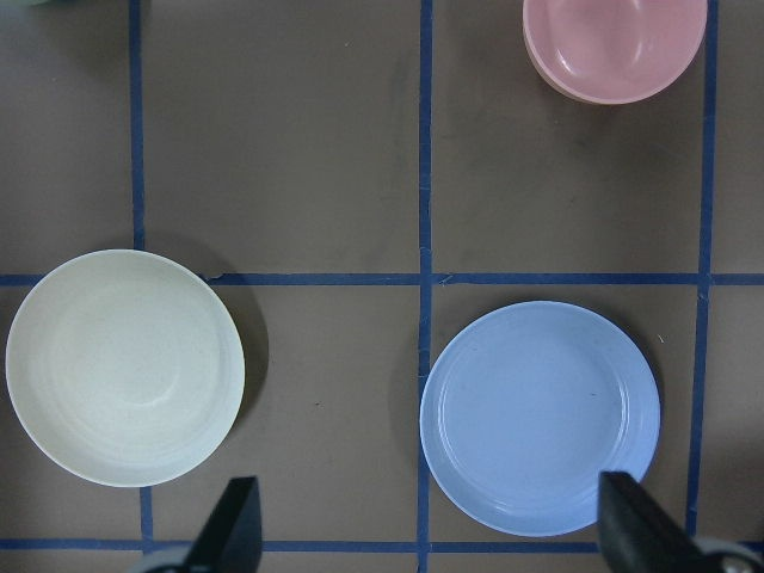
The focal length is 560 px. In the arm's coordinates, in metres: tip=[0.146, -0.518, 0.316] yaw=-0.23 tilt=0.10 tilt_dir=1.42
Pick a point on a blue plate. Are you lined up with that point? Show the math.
Blue plate: pixel (540, 418)
Where the gripper would land: (402, 348)
Gap right in the picture: about 0.119 m
Gap up in the picture: about -0.064 m
Picture right, in the arm's axes = (cos(yaw), sin(yaw)) = (cos(-0.23), sin(-0.23)) = (0.974, -0.228)
Picture up, in the arm's axes = (-sin(yaw), cos(yaw)) = (0.228, 0.974)
Move = gap right * picture right + gap up * picture up = 0.119 * (0.974, -0.228) + (-0.064) * (0.228, 0.974) = (0.101, -0.089) m
Target = tip + move = (0.146, -0.518) + (0.101, -0.089) = (0.247, -0.607) m
Length of the move = sqrt(0.101^2 + (-0.089)^2) = 0.135 m
Lined up (within 0.02 m)? 0.135 >= 0.02, so no
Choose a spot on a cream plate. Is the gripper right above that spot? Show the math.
Cream plate: pixel (125, 367)
Where the gripper would land: (402, 348)
Gap right in the picture: about -0.240 m
Gap up in the picture: about -0.011 m
Picture right, in the arm's axes = (cos(yaw), sin(yaw)) = (cos(-0.23), sin(-0.23)) = (0.974, -0.228)
Picture up, in the arm's axes = (-sin(yaw), cos(yaw)) = (0.228, 0.974)
Move = gap right * picture right + gap up * picture up = -0.240 * (0.974, -0.228) + (-0.011) * (0.228, 0.974) = (-0.236, 0.044) m
Target = tip + move = (0.146, -0.518) + (-0.236, 0.044) = (-0.090, -0.474) m
Length of the move = sqrt((-0.236)^2 + 0.044^2) = 0.240 m
Lined up (within 0.02 m)? 0.240 >= 0.02, so no
